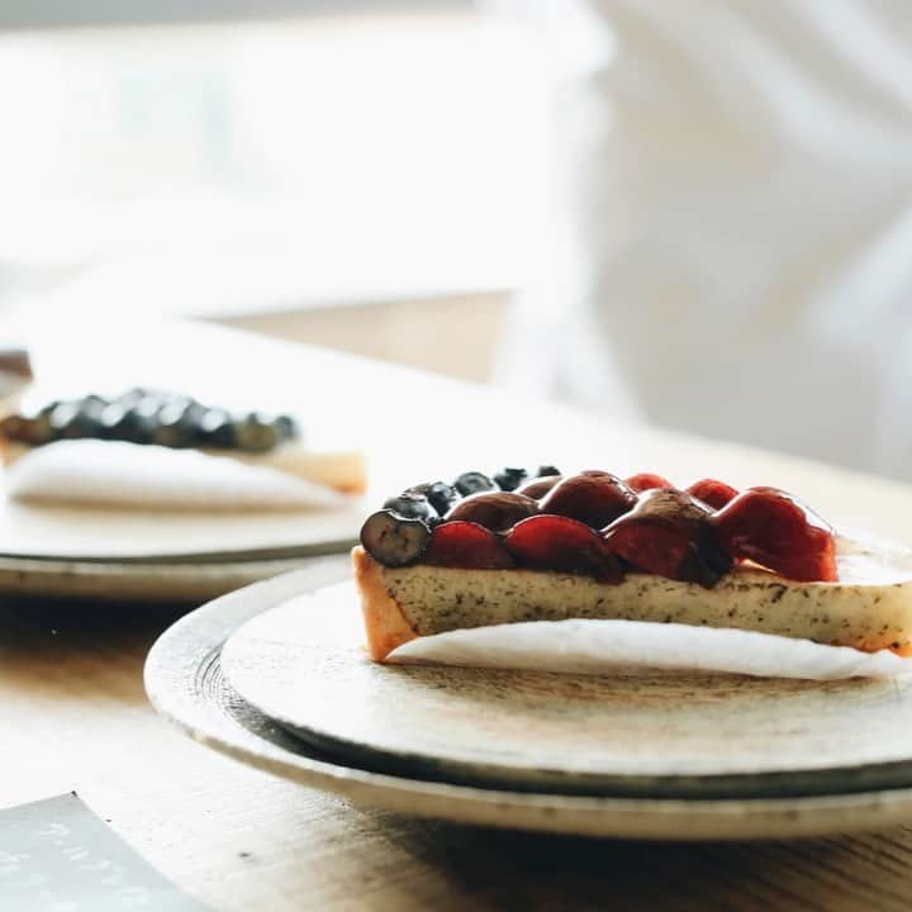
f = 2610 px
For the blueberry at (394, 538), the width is 1.4 cm.
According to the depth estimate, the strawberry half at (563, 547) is 53.5 cm from the camera.
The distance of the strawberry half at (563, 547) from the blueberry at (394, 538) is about 3.6 cm.
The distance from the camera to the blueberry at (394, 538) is 54.5 cm.
